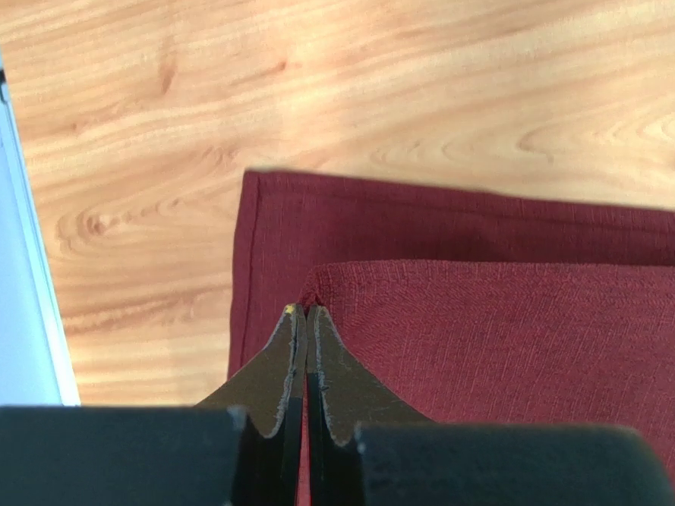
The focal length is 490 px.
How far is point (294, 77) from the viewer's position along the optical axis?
0.23 m

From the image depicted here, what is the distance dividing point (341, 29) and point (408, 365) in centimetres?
15.2

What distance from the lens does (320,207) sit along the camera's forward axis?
0.23 metres

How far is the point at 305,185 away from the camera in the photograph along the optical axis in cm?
23.3

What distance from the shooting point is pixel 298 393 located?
0.278 feet

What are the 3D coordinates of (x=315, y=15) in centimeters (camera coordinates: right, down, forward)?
(-1.0, -10.7, 22.1)

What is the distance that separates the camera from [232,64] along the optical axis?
0.23 m

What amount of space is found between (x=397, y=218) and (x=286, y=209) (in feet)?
0.17

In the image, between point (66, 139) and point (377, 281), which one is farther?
point (66, 139)

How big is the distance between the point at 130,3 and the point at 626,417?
29.9 cm

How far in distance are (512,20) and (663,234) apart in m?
0.11

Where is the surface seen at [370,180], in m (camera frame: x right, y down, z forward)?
(0.015, -0.033, 0.227)

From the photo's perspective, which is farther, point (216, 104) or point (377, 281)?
point (216, 104)

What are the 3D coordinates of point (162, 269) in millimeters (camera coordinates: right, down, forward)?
(-93, 9, 254)

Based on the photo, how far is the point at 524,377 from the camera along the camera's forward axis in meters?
0.22

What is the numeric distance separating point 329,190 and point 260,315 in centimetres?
7.2

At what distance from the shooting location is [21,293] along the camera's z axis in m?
0.31

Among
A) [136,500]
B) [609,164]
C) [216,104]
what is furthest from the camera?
[216,104]

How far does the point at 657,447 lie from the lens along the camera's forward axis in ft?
0.71

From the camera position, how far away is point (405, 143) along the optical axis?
222 millimetres

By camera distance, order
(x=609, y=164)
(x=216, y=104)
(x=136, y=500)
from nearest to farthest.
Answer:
(x=136, y=500) → (x=609, y=164) → (x=216, y=104)

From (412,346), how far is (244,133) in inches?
4.98
